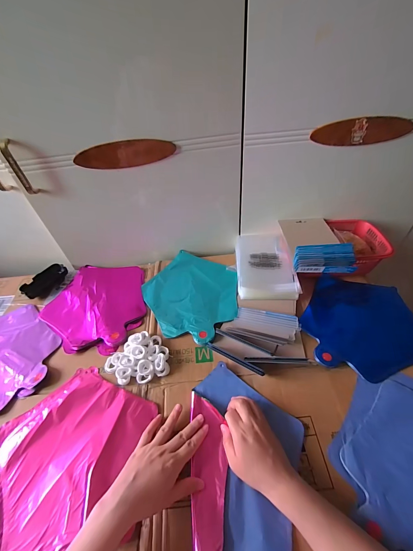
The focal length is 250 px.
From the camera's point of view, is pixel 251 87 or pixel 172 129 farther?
pixel 172 129

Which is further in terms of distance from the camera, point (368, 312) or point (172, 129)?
point (172, 129)

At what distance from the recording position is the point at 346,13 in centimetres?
48.4

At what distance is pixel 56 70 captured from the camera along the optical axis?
50.9 cm

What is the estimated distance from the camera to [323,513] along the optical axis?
0.300 m

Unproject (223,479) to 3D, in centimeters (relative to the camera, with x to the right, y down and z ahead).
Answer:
(2.5, 29.1, 36.0)

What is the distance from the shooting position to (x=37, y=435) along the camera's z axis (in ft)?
1.351

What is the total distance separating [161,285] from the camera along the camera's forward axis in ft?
2.033

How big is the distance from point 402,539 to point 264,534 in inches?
6.68

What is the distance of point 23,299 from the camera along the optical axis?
2.049 feet

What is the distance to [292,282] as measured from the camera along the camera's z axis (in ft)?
1.825

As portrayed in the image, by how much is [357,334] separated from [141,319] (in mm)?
450

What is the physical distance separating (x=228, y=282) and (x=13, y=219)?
1.026 m

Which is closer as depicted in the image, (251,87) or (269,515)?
(269,515)

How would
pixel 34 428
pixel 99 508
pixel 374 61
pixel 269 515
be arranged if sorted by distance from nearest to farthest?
pixel 99 508 < pixel 269 515 < pixel 34 428 < pixel 374 61

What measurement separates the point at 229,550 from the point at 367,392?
0.306m

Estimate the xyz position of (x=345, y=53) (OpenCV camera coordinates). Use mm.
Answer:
(287, -461, 521)

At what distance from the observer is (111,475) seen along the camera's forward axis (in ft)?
1.209

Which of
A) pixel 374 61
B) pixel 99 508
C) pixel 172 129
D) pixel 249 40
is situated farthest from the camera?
pixel 172 129

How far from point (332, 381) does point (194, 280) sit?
353 mm

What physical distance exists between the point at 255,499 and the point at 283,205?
0.606m

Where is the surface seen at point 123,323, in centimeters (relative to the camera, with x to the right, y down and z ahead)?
(-18.1, 10.4, 54.4)

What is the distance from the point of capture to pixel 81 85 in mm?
554
